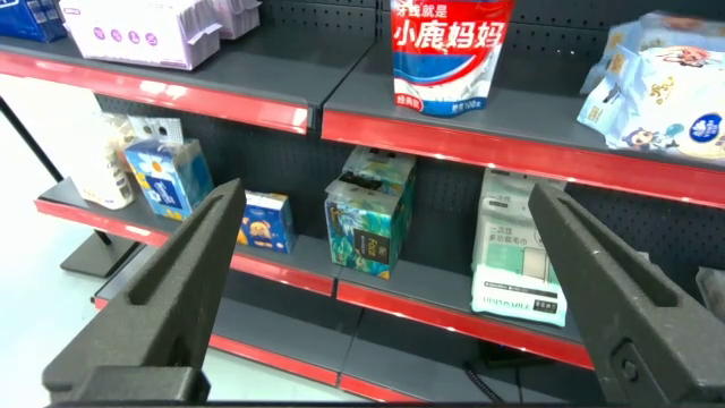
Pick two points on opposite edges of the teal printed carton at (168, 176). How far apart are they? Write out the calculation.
Physical size ≈ 14.4 cm
Opposite edges: (143, 189), (203, 159)
Size in the image = √((203 − 143)² + (189 − 159)²) = 67 px
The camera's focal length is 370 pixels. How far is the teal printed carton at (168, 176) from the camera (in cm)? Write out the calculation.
Depth = focal length × physical size / size in the image = 370 × 14.4 / 67 = 79.5 cm
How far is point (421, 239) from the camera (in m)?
0.840
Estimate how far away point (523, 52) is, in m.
0.647
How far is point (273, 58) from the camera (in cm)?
62.7
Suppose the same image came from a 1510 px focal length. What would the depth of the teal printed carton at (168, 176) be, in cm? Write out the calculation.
Depth = focal length × physical size / size in the image = 1510 × 14.4 / 67 = 324.5 cm
